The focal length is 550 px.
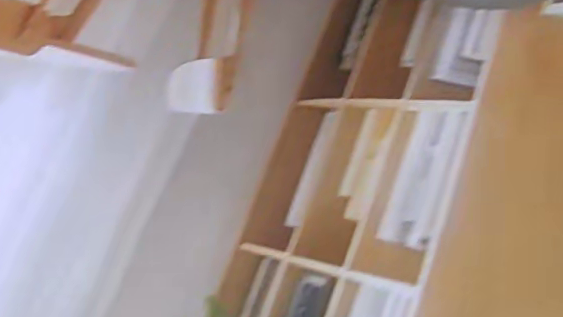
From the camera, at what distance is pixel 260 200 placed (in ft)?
1.233

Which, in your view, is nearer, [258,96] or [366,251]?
[366,251]

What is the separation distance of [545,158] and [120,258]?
0.271 metres

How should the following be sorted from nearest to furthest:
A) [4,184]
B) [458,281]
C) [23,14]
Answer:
[458,281]
[4,184]
[23,14]

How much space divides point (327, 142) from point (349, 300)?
0.108m

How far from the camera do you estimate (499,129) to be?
388 mm

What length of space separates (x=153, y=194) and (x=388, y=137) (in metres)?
0.161

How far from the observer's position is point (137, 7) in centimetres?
46.1

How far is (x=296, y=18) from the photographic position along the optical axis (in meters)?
0.444

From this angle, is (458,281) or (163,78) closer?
(458,281)

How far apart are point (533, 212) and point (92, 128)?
0.298 meters

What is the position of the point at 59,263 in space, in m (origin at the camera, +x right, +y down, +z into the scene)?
(-0.157, 0.074, 0.364)

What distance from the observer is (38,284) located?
1.175ft

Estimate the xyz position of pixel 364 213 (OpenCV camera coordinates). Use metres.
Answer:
(0.049, 0.036, 0.368)

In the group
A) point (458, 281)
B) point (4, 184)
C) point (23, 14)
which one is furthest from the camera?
point (23, 14)

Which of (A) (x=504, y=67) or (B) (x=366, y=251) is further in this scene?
(A) (x=504, y=67)

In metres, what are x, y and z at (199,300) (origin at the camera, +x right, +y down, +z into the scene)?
(-0.052, 0.092, 0.347)

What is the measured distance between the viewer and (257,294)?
13.67 inches

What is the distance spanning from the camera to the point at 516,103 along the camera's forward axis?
0.396 metres

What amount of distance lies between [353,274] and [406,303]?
0.033m

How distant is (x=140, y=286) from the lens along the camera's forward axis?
13.94 inches

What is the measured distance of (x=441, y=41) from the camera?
0.422 m

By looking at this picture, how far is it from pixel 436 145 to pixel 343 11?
0.126 metres
